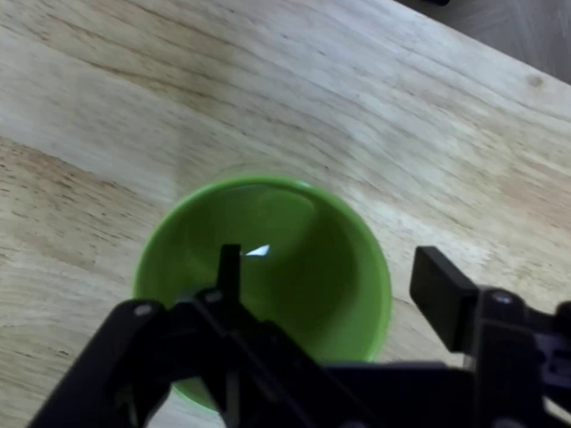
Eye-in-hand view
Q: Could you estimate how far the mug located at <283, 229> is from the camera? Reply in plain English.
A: From the viewpoint of this photo, the mug located at <283, 229> is 8.8 inches away.
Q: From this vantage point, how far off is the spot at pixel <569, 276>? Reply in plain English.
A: Along the camera's viewing axis, the spot at pixel <569, 276> is 10.2 inches out.
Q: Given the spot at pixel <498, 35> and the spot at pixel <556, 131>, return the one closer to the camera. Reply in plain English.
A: Looking at the spot at pixel <498, 35> and the spot at pixel <556, 131>, what sits nearer the lens is the spot at pixel <556, 131>.
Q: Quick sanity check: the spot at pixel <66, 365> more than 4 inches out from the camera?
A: yes
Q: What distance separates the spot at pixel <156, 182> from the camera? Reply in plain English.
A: From where the picture was taken, the spot at pixel <156, 182> is about 8.8 inches away.
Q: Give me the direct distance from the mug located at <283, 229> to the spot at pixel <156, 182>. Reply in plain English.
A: Taking depth into account, the mug located at <283, 229> and the spot at pixel <156, 182> are 2.8 inches apart.
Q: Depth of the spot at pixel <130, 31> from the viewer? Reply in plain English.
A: As far as I can tell, the spot at pixel <130, 31> is 8.3 inches from the camera.
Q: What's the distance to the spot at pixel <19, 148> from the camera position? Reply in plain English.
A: The camera sees the spot at pixel <19, 148> at a depth of 8.4 inches.
